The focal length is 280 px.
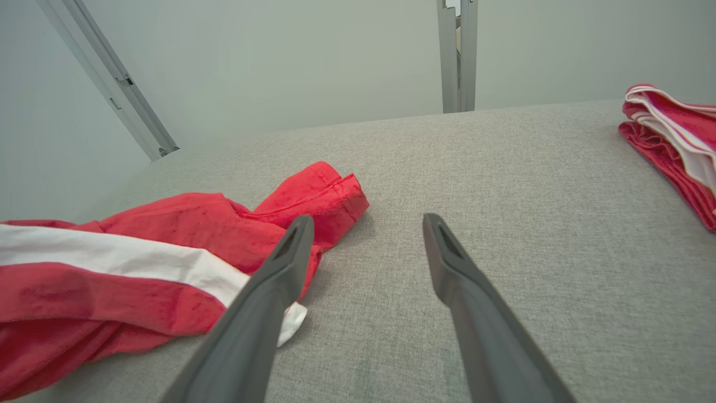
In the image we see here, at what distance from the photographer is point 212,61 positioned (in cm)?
77.6

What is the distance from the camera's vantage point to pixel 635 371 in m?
0.125

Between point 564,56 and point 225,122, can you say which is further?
point 225,122

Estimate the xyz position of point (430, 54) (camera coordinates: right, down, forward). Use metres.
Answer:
(0.168, -0.332, 0.622)

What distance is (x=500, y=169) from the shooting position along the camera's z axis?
256mm

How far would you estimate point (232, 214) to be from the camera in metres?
0.196

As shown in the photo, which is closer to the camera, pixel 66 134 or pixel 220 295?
pixel 220 295

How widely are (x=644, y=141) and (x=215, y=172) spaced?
0.498 m

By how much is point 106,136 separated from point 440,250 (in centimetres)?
105.8

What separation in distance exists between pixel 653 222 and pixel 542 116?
0.196 metres

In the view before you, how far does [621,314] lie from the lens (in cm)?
14.4

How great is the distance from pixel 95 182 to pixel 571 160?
1.075 meters

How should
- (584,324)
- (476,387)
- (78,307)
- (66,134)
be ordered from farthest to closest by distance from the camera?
(66,134), (78,307), (584,324), (476,387)

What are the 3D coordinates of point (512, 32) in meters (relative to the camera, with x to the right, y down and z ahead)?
(0.319, -0.345, 0.555)

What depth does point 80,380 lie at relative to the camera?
205 mm

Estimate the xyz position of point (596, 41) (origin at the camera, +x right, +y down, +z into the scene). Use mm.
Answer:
(475, -316, 523)

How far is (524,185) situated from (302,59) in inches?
25.70

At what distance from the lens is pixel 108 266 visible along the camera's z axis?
0.579 ft

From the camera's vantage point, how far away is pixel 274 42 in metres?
0.697

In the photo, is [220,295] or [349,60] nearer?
[220,295]

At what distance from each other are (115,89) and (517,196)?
110.3 centimetres

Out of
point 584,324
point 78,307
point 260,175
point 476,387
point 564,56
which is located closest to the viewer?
point 476,387

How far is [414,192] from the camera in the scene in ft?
0.849
